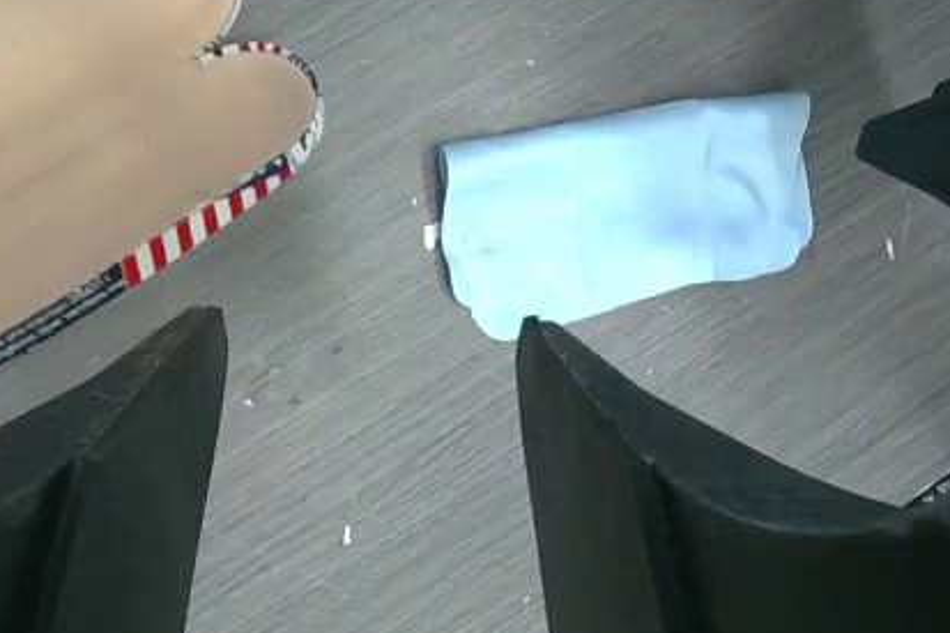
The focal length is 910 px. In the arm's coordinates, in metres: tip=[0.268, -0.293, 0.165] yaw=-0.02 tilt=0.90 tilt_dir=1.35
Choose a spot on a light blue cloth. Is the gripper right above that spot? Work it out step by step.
Light blue cloth: pixel (580, 219)
Going straight down, the gripper lands at: (262, 276)
Gap right in the image ~ 0.110 m
Gap up in the image ~ 0.019 m
Image right, in the arm's axes = (cos(yaw), sin(yaw)) = (cos(-0.02), sin(-0.02)) = (1.000, -0.020)
Image up, in the arm's axes = (-sin(yaw), cos(yaw)) = (0.020, 1.000)
Move = gap right * image right + gap up * image up = 0.110 * (1.000, -0.020) + 0.019 * (0.020, 1.000) = (0.110, 0.017) m
Goal = tip + move = (0.268, -0.293) + (0.110, 0.017) = (0.378, -0.276) m
Distance to move = sqrt(0.110**2 + 0.017**2) = 0.111 m
Lined up (within 0.02 m)? 0.111 >= 0.02, so no
